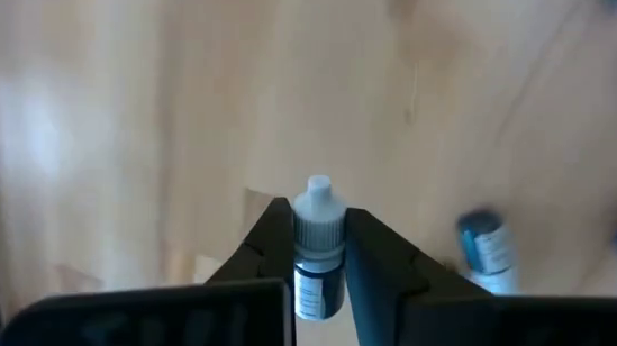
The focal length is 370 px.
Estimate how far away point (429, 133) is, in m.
0.16
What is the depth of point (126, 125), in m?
0.19
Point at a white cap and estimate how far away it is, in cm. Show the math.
Location: (319, 208)
Opposite edges: (296, 214), (344, 214)
Size in the image = 344 - 296 = 48 px
Physical size ~ 1.2 cm
Distance from the camera = focal length * physical size / size in the image = 370 * 1.2 / 48 = 9.2 cm
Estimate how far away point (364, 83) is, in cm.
15.8
